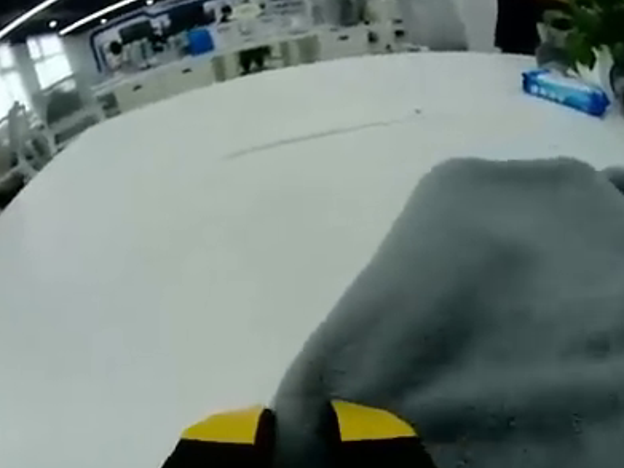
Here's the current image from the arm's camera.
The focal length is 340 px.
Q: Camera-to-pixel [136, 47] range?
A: 397.1 centimeters.
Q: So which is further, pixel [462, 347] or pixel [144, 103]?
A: Pixel [144, 103].
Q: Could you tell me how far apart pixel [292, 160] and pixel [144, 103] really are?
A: 225.7 centimeters.
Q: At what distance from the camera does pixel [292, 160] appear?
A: 32.0 centimeters.
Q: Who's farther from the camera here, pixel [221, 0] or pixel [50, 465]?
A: Pixel [221, 0].
